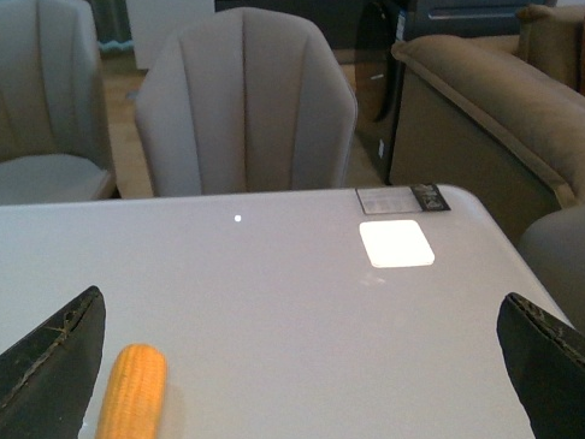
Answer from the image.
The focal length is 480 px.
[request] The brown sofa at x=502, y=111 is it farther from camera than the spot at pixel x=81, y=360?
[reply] yes
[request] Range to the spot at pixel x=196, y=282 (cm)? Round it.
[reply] 62 cm
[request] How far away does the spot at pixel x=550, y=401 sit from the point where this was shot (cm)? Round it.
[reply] 9 cm
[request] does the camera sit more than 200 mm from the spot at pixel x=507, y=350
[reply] no
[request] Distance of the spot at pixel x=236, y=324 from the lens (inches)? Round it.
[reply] 22 in
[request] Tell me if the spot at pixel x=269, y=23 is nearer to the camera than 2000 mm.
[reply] yes
